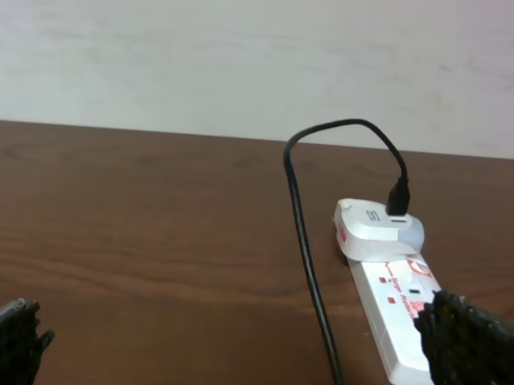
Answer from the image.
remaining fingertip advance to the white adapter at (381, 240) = 210mm
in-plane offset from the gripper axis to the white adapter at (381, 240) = 133mm right, then 102mm down
